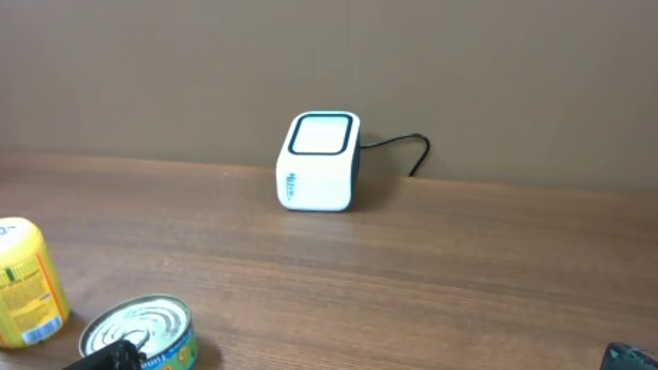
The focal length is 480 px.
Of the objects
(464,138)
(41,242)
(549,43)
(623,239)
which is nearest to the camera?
(41,242)

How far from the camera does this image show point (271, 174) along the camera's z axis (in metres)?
0.678

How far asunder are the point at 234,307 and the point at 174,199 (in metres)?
0.262

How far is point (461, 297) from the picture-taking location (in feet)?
1.299

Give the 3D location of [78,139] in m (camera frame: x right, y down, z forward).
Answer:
(-0.416, -0.076, 0.827)

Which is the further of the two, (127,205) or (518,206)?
(127,205)

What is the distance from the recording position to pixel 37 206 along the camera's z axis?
0.640 meters

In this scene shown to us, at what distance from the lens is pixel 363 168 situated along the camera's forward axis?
67.7cm

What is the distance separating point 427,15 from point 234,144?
34.0cm

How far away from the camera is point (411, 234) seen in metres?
0.498

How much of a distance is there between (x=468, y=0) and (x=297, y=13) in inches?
8.51

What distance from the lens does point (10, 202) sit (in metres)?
0.662

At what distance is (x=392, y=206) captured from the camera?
55.9cm

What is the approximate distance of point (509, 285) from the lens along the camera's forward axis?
40.5 cm

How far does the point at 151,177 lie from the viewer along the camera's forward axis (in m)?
0.707

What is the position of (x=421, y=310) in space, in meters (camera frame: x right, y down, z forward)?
(0.077, 0.104, 0.385)

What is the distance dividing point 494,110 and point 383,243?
238 millimetres

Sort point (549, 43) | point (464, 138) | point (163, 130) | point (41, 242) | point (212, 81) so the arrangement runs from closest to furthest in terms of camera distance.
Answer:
1. point (41, 242)
2. point (549, 43)
3. point (464, 138)
4. point (212, 81)
5. point (163, 130)

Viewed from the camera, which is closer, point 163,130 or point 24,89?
point 163,130

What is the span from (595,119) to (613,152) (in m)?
0.050

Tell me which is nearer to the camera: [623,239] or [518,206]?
[623,239]

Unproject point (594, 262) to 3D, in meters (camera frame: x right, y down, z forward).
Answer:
(0.249, 0.073, 0.423)

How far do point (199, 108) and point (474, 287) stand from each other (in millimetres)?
494
